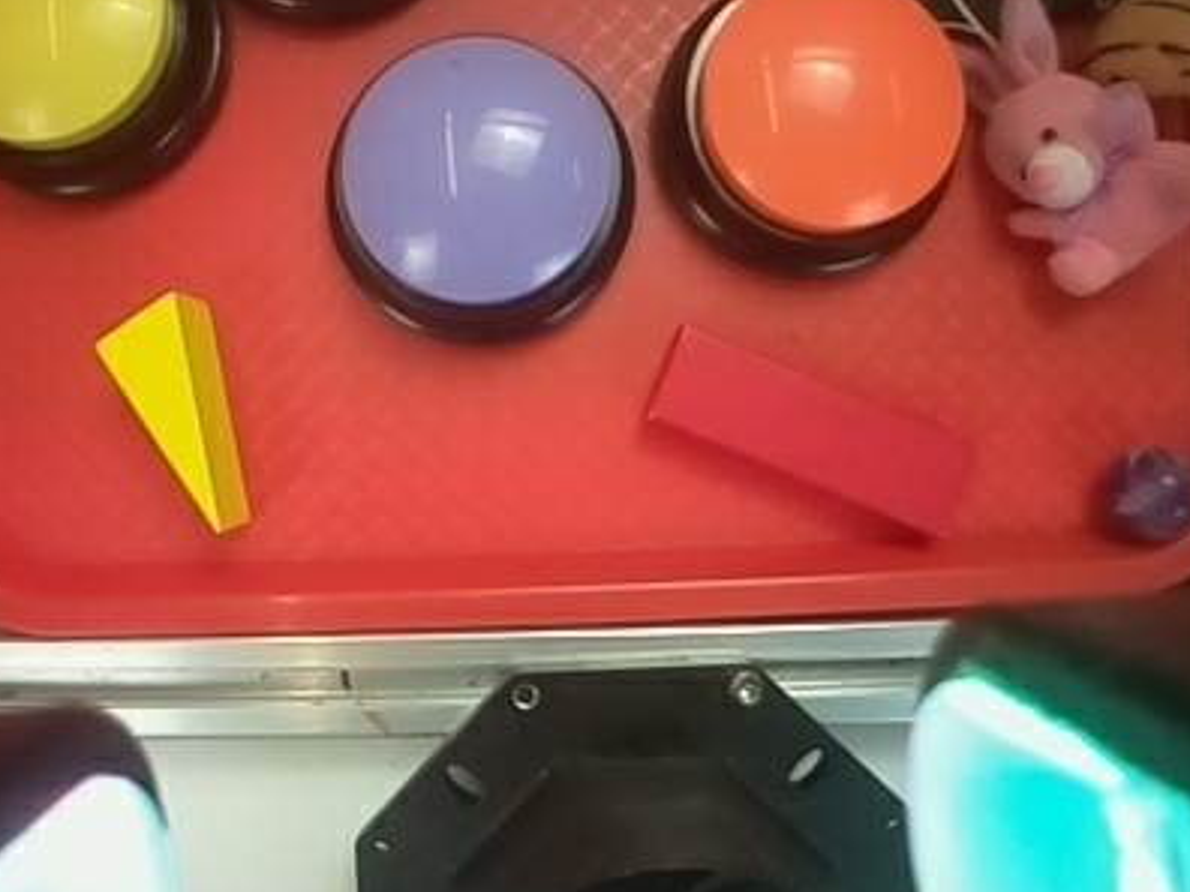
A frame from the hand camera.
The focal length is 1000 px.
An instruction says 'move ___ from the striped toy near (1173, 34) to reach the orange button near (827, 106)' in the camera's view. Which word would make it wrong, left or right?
right
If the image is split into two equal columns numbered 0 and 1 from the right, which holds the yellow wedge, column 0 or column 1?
column 1
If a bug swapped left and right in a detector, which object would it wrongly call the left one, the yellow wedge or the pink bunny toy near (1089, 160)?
the pink bunny toy
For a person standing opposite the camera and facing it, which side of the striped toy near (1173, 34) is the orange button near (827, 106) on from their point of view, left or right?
right
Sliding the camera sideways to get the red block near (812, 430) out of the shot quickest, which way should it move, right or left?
left
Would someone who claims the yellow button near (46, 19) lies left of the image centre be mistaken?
no
